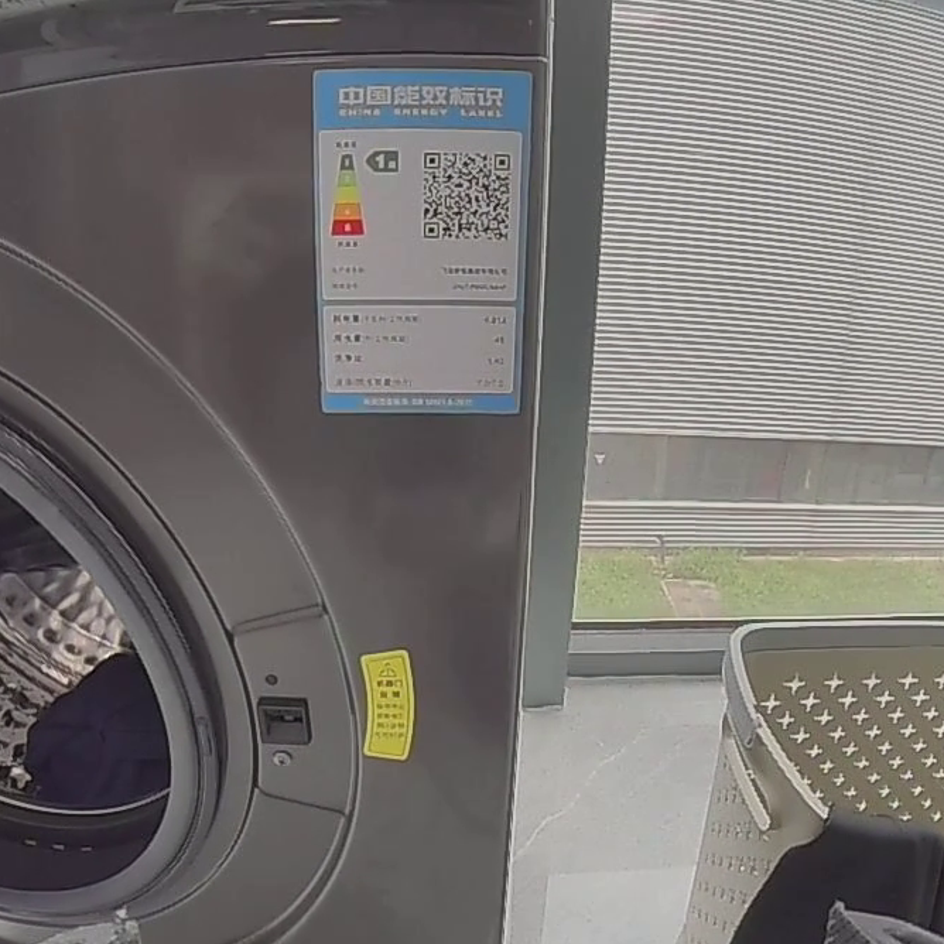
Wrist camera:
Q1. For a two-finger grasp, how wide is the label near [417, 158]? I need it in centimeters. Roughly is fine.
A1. about 7 centimeters

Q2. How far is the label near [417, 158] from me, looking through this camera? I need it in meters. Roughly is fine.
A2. about 0.21 meters

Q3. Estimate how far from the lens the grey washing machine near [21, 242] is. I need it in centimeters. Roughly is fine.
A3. about 22 centimeters

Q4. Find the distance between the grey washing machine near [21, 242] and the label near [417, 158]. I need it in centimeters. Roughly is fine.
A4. about 14 centimeters

